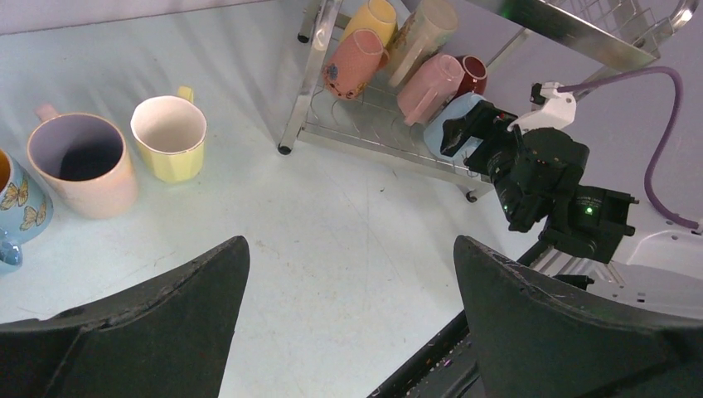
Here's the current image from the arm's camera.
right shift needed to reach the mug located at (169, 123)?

no

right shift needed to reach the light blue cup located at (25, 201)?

no

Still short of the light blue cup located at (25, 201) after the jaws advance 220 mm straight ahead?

no

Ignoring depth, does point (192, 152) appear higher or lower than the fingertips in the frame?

In the frame, point (192, 152) appears higher than the fingertips.

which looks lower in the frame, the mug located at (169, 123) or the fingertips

The fingertips are lower in the frame.

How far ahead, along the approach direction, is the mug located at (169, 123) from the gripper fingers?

29.2 cm from the fingertips.

